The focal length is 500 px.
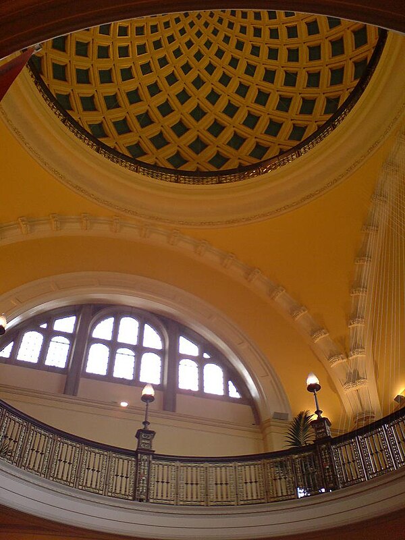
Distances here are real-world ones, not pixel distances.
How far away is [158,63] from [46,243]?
6902 millimetres

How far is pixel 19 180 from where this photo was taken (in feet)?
37.9

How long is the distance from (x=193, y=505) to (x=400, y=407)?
487 cm

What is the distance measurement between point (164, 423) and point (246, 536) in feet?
12.9

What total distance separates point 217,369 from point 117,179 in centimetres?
550

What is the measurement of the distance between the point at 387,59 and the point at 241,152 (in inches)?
242

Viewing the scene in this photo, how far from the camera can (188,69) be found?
52.2 ft

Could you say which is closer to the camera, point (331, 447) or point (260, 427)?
point (331, 447)

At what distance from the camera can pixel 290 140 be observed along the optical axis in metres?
15.6

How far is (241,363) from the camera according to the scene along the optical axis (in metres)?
12.8

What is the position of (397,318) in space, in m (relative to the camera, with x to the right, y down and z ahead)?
(4.42, 1.11, 11.41)

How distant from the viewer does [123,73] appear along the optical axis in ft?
49.3

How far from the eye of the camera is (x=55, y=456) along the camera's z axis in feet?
26.6

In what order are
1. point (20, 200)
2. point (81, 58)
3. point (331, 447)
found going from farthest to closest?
1. point (81, 58)
2. point (20, 200)
3. point (331, 447)

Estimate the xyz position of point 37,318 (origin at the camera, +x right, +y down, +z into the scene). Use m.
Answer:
(-4.00, 1.19, 12.23)

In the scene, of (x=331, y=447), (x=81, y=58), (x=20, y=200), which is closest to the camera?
(x=331, y=447)

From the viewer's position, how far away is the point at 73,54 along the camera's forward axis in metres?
13.8

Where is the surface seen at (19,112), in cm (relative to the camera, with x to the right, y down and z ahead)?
(-398, -342, 1095)

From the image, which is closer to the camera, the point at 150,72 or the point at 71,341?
the point at 71,341

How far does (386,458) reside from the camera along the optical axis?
7961mm

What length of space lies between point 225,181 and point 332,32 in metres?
5.63

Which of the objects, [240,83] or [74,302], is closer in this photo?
[74,302]

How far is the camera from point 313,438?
1091 centimetres
